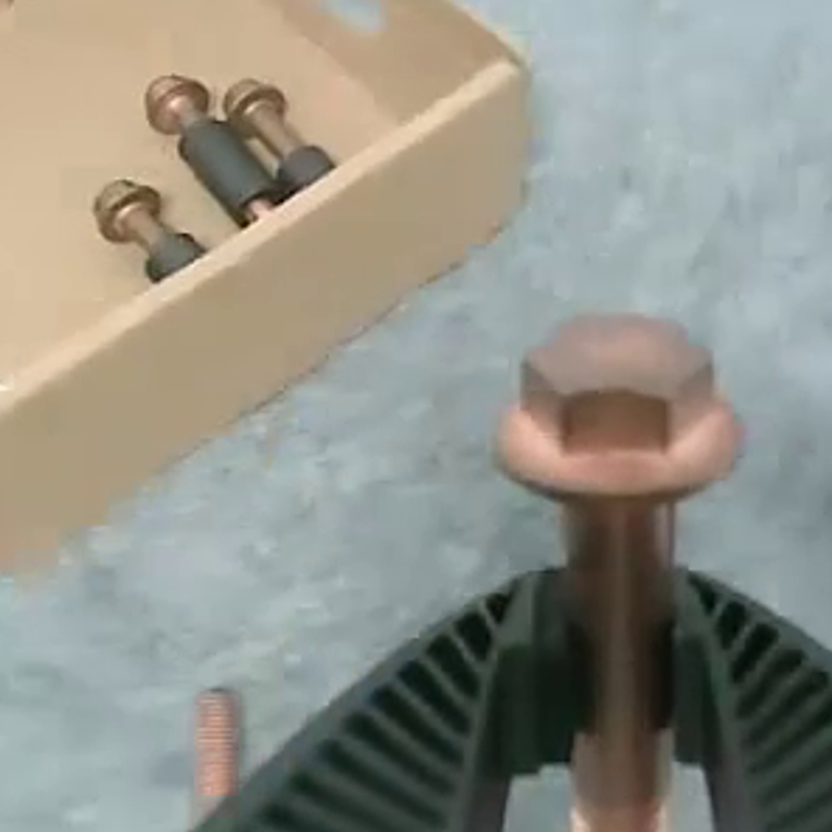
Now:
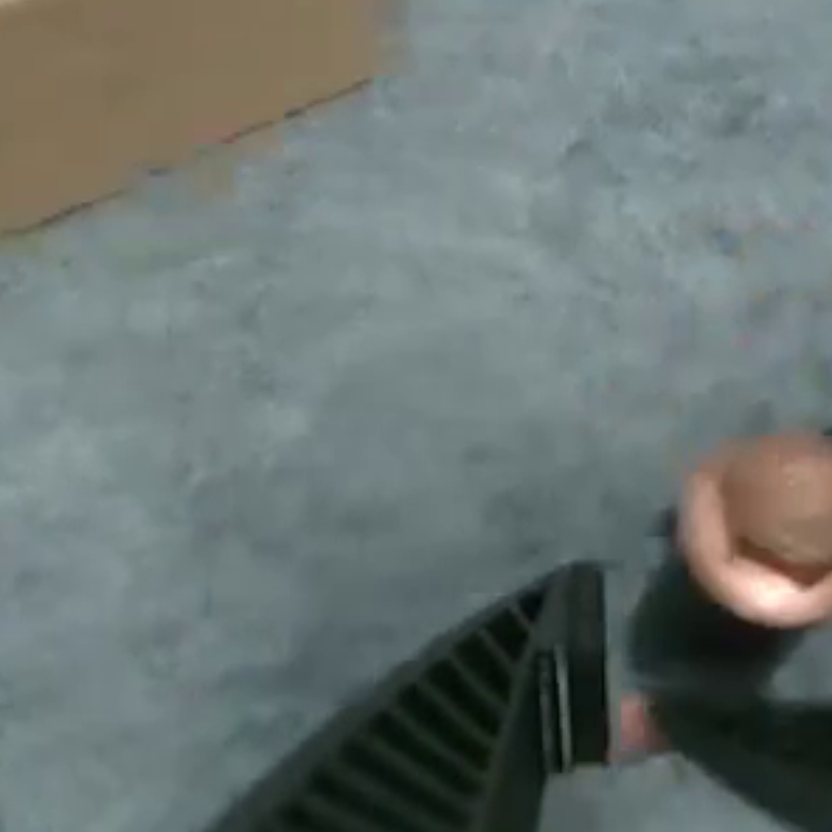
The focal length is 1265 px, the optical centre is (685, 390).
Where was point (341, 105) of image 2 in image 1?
[489, 249]
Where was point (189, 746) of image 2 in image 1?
out of view
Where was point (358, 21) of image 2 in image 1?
[495, 183]
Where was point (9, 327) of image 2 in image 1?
[244, 501]
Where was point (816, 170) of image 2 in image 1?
out of view
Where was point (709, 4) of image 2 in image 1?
[816, 81]
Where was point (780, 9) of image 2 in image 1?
out of view
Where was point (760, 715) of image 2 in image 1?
moved
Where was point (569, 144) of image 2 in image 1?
[690, 255]
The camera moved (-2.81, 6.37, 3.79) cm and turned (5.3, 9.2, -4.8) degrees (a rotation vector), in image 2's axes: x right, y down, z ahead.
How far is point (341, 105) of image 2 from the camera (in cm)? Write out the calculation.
Same point in image 1: (489, 249)
Lens distortion: small
Corrected for the turn = (489, 249) rotated by (-5.3, -9.2, 4.8) degrees = (284, 339)
Shift in y = 339 - 105 = 234 px
Pixels from centre = 339 - 390 = -51 px
Depth = (focal length · move down - pixels from centre · move ahead) / shift = (1265 · 6.37 - (-51) · 3.79) / 234 = (8058.05 - (-193.29)) / 234 = 8251.34 / 234 = 35.3 cm
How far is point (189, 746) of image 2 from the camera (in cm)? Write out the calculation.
Same point in image 1: out of view, so can't triangulate
Estimated depth ≈ 24.8 cm
